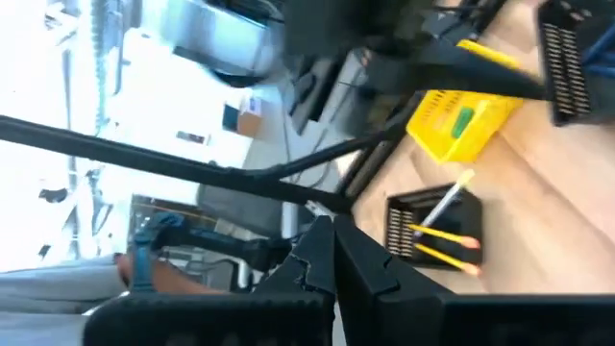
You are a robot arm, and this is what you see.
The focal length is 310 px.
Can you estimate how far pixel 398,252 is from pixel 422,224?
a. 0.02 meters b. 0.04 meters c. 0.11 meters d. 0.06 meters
d.
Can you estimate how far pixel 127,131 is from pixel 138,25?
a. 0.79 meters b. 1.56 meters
b.
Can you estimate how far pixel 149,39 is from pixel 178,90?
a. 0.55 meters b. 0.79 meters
b.
